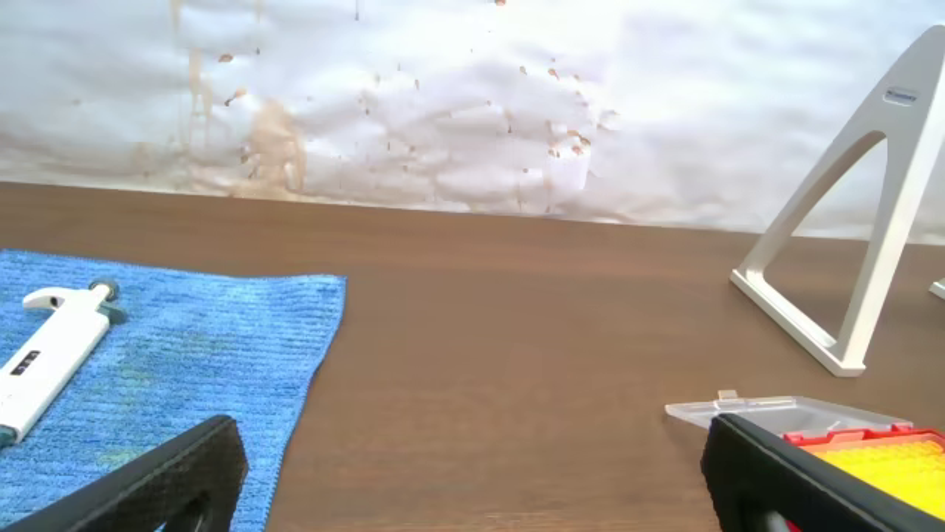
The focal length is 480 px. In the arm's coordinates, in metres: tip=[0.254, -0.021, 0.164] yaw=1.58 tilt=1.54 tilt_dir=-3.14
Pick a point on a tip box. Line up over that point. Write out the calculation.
Tip box: at (871, 452)
Where the gripper would land: below the picture
Gap right in the picture: about 0.245 m
Gap up in the picture: about 0.136 m
Picture right, in the arm's axes = (cos(yaw), sin(yaw)) = (cos(1.58), sin(1.58)) = (-0.009, 1.000)
Picture up, in the arm's axes = (-sin(yaw), cos(yaw)) = (-1.000, -0.009)
Move = gap right * picture right + gap up * picture up = 0.245 * (-0.009, 1.000) + 0.136 * (-1.000, -0.009) = (-0.138, 0.244) m
New position = tip + move = (0.254, -0.021) + (-0.138, 0.244) = (0.116, 0.223) m
Length of the move = sqrt((-0.138)^2 + 0.244^2) = 0.280 m
Lined up already (within 0.02 m)? 0.280 >= 0.02, so no
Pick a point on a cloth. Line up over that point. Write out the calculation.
Cloth: at (207, 368)
Where the gripper would land: below the picture
Gap right in the picture: about -0.168 m
Gap up in the picture: about 0.180 m
Picture right, in the arm's axes = (cos(yaw), sin(yaw)) = (cos(1.58), sin(1.58)) = (-0.009, 1.000)
Picture up, in the arm's axes = (-sin(yaw), cos(yaw)) = (-1.000, -0.009)
Move = gap right * picture right + gap up * picture up = -0.168 * (-0.009, 1.000) + 0.180 * (-1.000, -0.009) = (-0.178, -0.170) m
New position = tip + move = (0.254, -0.021) + (-0.178, -0.170) = (0.076, -0.191) m
Length of the move = sqrt((-0.178)^2 + (-0.170)^2) = 0.246 m
Lined up already (within 0.02 m)? 0.246 >= 0.02, so no
